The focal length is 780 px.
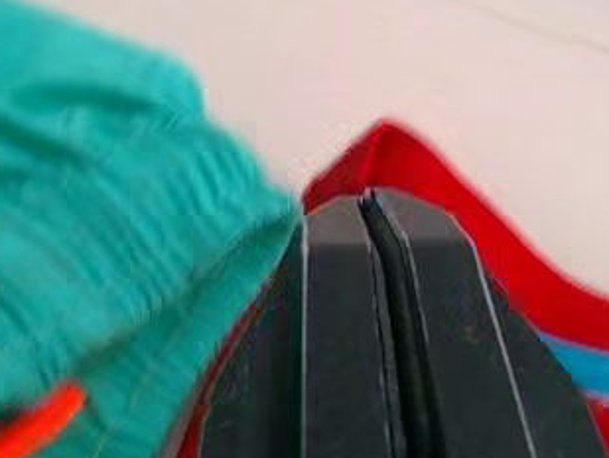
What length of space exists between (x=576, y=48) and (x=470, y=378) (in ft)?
0.774

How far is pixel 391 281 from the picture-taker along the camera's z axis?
0.072 m

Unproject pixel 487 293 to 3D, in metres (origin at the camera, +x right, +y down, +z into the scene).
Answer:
(0.017, 0.006, 0.071)

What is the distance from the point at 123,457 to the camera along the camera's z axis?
11.3cm

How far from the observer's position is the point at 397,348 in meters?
0.067

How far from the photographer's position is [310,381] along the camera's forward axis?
2.43 inches

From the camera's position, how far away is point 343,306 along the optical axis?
0.223 feet

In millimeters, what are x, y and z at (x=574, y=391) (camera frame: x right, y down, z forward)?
(22, 13, 63)

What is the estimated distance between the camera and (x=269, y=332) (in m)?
0.069

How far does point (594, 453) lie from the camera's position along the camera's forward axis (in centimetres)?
5.9

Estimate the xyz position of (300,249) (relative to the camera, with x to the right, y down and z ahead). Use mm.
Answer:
(0, 2, 75)

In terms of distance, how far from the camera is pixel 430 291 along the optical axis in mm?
70

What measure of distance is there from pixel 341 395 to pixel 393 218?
0.084 ft

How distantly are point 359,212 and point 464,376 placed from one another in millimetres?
28

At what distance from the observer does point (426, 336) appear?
2.56 inches
